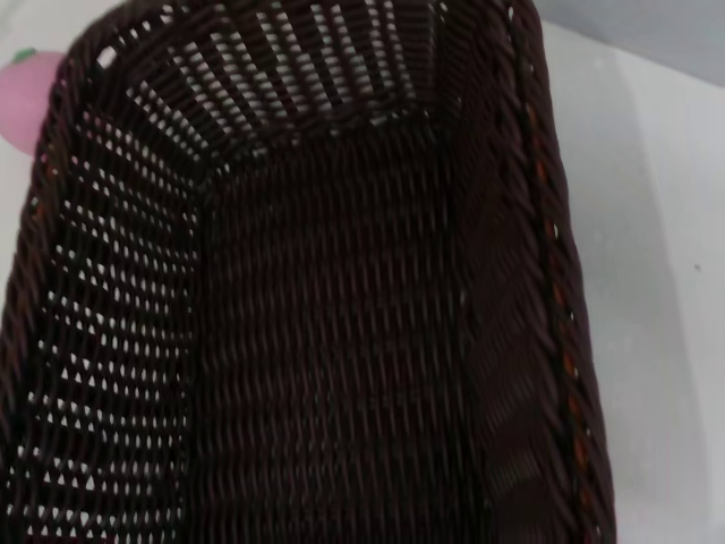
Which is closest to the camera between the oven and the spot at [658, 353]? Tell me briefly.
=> I don't see an oven.
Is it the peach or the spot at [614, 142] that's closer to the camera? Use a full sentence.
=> Between the peach and the spot at [614, 142], the one closer to the camera is the spot at [614, 142].
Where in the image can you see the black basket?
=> [330, 329]
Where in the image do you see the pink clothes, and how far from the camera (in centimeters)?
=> I don't see any pink clothes in this image.
